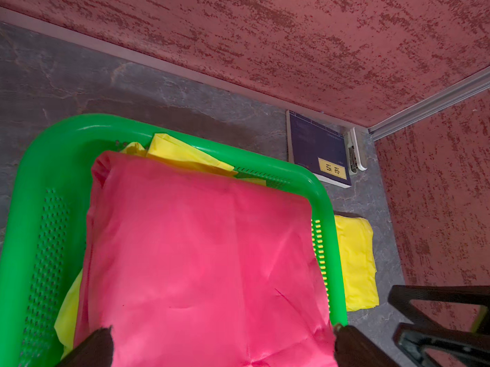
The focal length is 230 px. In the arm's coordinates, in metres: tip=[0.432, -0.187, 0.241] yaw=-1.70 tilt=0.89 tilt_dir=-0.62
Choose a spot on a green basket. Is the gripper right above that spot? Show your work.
Green basket: pixel (12, 251)
Spot straight below the gripper: (155, 309)
Gap right in the image ≈ -0.100 m
Gap up in the image ≈ 0.039 m
Image right, in the arm's axes = (cos(yaw), sin(yaw)) = (cos(-1.70), sin(-1.70)) = (-0.129, -0.992)
Image up, in the arm's axes = (-sin(yaw), cos(yaw)) = (0.992, -0.129)
Move = gap right × image right + gap up × image up = -0.100 × (-0.129, -0.992) + 0.039 × (0.992, -0.129) = (0.052, 0.094) m
New position = tip + move = (0.432, -0.187) + (0.052, 0.094) = (0.484, -0.093) m
Length of the move = √(0.052² + 0.094²) = 0.107 m
Lined up (within 0.02 m)? 0.107 ≥ 0.02, so no
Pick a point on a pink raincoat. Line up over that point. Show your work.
Pink raincoat: pixel (200, 251)
Spot straight below the gripper: (155, 309)
Gap right in the image ≈ 0.038 m
Gap up in the image ≈ 0.045 m
Image right, in the arm's axes = (cos(yaw), sin(yaw)) = (cos(-1.70), sin(-1.70)) = (-0.129, -0.992)
Image up, in the arm's axes = (-sin(yaw), cos(yaw)) = (0.992, -0.129)
Move = gap right × image right + gap up × image up = 0.038 × (-0.129, -0.992) + 0.045 × (0.992, -0.129) = (0.040, -0.044) m
New position = tip + move = (0.432, -0.187) + (0.040, -0.044) = (0.472, -0.231) m
Length of the move = √(0.040² + (-0.044)²) = 0.059 m
Lined up before moving (within 0.02 m)? 0.059 ≥ 0.02, so no
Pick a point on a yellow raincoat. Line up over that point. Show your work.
Yellow raincoat: pixel (183, 151)
Spot straight below the gripper: (155, 309)
Gap right in the image ≈ 0.022 m
Gap up in the image ≈ 0.147 m
Image right, in the arm's axes = (cos(yaw), sin(yaw)) = (cos(-1.70), sin(-1.70)) = (-0.129, -0.992)
Image up, in the arm's axes = (-sin(yaw), cos(yaw)) = (0.992, -0.129)
Move = gap right × image right + gap up × image up = 0.022 × (-0.129, -0.992) + 0.147 × (0.992, -0.129) = (0.143, -0.041) m
New position = tip + move = (0.432, -0.187) + (0.143, -0.041) = (0.575, -0.228) m
Length of the move = √(0.143² + (-0.041)²) = 0.149 m
Lined up before moving (within 0.02 m)? 0.149 ≥ 0.02, so no
